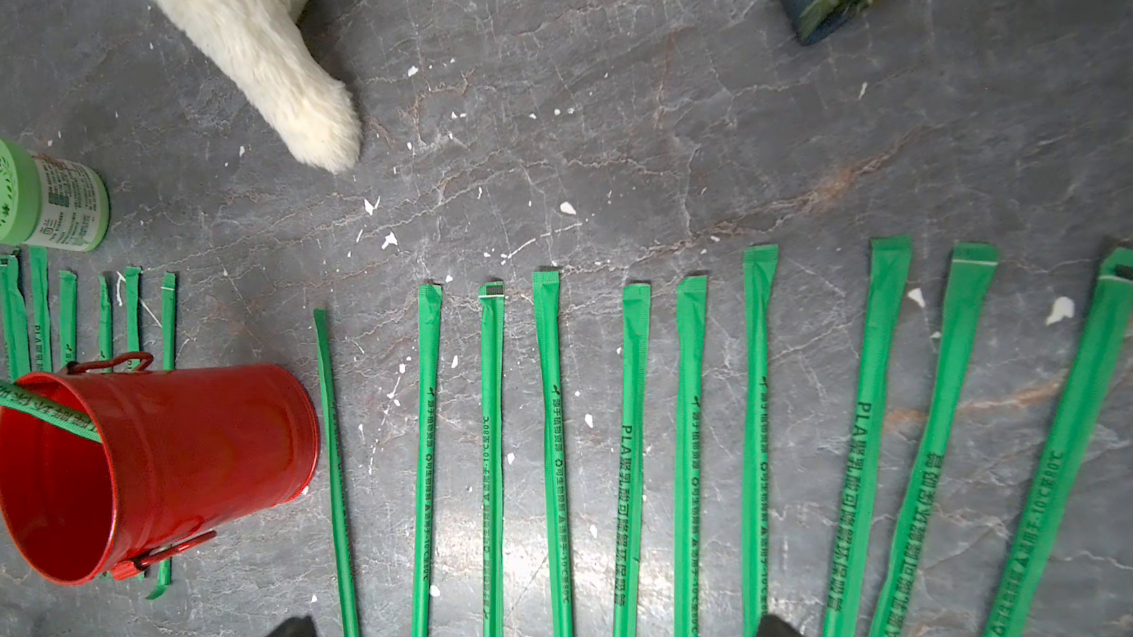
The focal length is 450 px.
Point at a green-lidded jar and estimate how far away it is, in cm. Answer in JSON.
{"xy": [35, 197], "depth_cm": 30.8}
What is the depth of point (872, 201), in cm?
19.5
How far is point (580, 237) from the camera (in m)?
0.236
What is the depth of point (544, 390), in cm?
24.4
